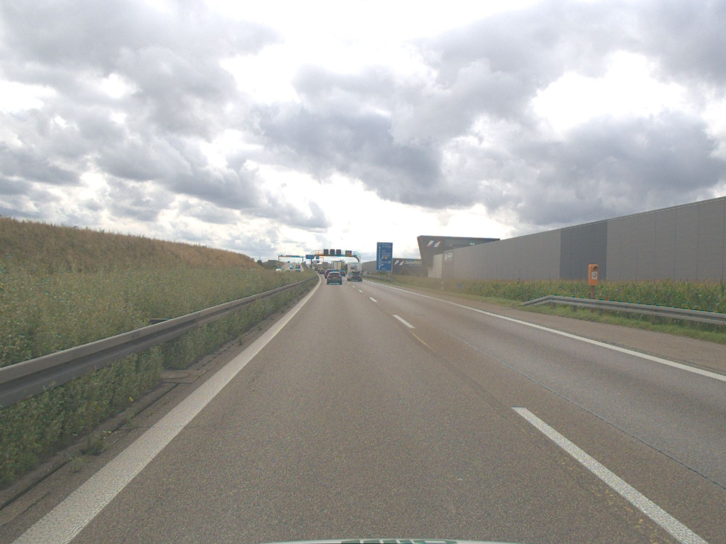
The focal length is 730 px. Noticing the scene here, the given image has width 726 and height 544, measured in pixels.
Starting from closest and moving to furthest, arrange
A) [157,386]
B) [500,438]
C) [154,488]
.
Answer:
[154,488], [500,438], [157,386]

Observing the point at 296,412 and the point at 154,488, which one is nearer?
the point at 154,488

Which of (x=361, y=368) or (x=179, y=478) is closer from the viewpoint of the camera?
(x=179, y=478)

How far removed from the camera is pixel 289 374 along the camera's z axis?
10899mm

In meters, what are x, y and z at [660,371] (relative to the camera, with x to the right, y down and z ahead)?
(4.78, 1.53, 11.79)

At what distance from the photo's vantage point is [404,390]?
9560 mm

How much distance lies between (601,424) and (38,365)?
542cm

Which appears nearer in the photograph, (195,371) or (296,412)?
(296,412)

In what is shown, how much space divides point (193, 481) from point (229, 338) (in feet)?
34.8

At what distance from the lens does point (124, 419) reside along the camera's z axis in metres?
7.59

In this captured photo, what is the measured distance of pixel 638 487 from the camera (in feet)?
17.3

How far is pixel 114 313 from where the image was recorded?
859 centimetres

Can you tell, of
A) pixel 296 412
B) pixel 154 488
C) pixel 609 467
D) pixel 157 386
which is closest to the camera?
pixel 154 488

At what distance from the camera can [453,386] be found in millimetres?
9918

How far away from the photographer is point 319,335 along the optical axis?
688 inches

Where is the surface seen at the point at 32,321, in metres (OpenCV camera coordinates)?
(-2.76, 0.39, 6.11)

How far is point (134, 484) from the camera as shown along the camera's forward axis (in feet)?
17.2

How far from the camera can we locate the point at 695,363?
12.9m

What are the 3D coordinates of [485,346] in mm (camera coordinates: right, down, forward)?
(2553, 1475, 15236)

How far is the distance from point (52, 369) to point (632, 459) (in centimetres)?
496

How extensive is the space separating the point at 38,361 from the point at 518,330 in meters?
15.3

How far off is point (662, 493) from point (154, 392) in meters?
6.18

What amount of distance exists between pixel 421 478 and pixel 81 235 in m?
79.1
